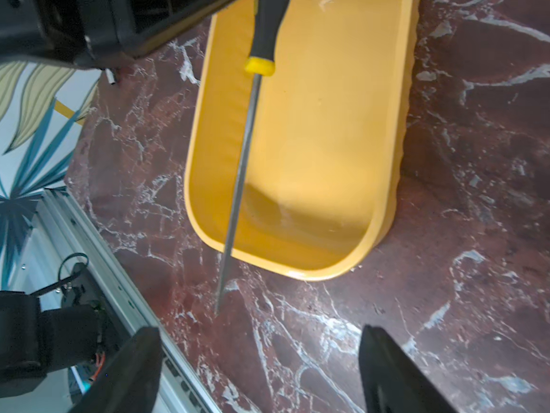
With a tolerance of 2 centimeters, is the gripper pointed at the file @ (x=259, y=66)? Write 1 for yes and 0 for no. 0
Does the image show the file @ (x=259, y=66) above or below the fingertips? above
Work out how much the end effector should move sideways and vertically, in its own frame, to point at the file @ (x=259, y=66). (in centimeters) 0.1 centimeters to the left / 5.9 centimeters up
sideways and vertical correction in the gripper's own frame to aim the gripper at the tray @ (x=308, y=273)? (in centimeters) 2.8 centimeters to the right / 5.2 centimeters down
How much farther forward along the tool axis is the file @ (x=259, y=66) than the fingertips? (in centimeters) 7.8 centimeters
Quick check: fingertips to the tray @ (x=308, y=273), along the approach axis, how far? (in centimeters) 7.9 centimeters
